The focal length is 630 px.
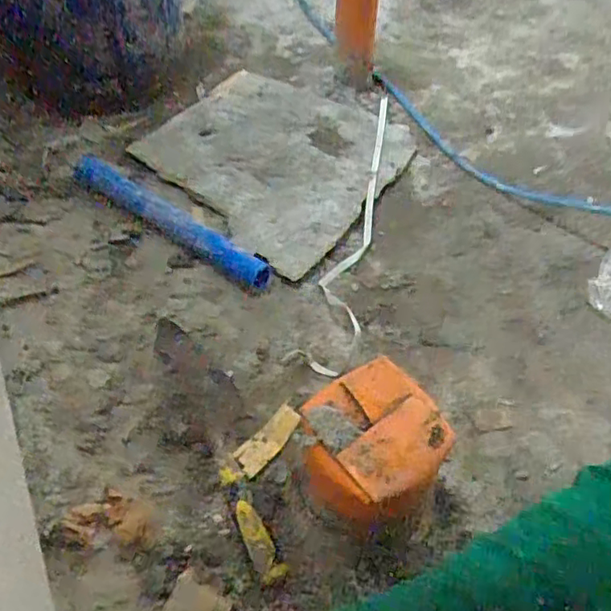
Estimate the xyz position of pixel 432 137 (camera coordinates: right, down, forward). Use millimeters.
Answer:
(189, -250, 934)

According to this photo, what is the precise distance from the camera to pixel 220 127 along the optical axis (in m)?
0.929

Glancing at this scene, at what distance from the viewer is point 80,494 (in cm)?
58.5

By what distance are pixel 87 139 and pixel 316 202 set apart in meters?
0.344

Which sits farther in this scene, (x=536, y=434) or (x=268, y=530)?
(x=536, y=434)

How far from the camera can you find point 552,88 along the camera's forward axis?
1113 mm

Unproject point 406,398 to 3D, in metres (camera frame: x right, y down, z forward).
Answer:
(0.078, 0.072, 0.486)

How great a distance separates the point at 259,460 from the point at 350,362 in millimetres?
158

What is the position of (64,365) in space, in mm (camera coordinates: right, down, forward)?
(-256, 64, 667)

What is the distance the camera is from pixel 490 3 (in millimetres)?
1234

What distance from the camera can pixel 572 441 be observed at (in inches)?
25.93

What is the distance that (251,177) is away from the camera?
33.43 inches

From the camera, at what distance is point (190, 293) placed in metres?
0.723

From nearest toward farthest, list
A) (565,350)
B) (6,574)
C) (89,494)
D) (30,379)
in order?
(6,574) < (89,494) < (30,379) < (565,350)

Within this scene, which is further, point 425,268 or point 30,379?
point 425,268

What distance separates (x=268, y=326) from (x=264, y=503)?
20.8 centimetres

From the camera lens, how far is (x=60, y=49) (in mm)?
848

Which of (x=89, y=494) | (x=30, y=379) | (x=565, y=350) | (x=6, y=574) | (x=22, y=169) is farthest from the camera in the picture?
(x=22, y=169)

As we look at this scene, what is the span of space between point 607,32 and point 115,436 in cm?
144.0

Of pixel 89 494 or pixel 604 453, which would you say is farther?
pixel 604 453

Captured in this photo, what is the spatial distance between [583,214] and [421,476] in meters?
0.536

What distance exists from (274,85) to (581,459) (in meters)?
0.714

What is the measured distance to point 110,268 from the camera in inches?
29.70
